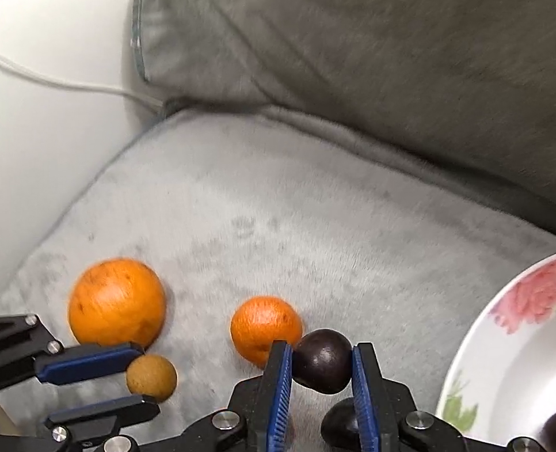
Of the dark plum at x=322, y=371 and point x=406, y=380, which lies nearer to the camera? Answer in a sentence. The closer one is the dark plum at x=322, y=371.
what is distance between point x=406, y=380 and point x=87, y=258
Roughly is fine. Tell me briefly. 30 centimeters
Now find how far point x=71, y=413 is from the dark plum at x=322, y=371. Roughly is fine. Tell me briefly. About 11 centimeters, straight-line.
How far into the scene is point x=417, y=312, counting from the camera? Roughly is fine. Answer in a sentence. The depth is 17 centimeters.
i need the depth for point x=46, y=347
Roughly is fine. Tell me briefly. Estimated at 15 centimeters.
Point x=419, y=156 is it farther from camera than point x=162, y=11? no
